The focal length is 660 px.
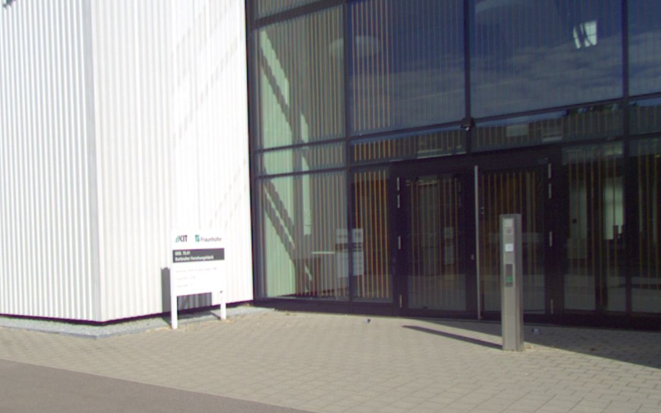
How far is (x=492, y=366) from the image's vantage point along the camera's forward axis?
6995mm

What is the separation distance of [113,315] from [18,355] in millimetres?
2166

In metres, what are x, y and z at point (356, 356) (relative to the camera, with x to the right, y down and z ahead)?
(0.28, 1.62, 7.47)

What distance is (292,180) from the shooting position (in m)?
14.3

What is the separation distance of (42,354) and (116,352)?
3.03ft

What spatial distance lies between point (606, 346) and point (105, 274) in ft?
21.9

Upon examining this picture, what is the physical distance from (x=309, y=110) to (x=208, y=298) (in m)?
5.16

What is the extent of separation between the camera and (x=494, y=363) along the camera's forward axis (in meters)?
7.15

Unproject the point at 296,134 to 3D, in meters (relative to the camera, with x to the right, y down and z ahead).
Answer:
(-0.77, -1.49, 14.59)

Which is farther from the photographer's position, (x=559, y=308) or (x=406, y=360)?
(x=559, y=308)

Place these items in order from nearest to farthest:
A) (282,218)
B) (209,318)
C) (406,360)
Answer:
(406,360) → (209,318) → (282,218)

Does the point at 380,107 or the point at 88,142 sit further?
the point at 380,107

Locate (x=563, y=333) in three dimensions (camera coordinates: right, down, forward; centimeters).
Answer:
(294, 161, 919)

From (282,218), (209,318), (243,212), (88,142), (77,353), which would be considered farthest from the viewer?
(282,218)

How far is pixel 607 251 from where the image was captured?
12080 mm

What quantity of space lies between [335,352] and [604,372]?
273cm

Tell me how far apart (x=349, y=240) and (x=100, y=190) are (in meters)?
4.52

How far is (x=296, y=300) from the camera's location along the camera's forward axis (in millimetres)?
14135

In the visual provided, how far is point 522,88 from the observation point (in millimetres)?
10612

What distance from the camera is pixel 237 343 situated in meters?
8.44

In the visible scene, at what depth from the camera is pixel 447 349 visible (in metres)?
7.95

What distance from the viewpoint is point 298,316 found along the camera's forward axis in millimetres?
11611

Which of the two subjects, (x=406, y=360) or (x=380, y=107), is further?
(x=380, y=107)
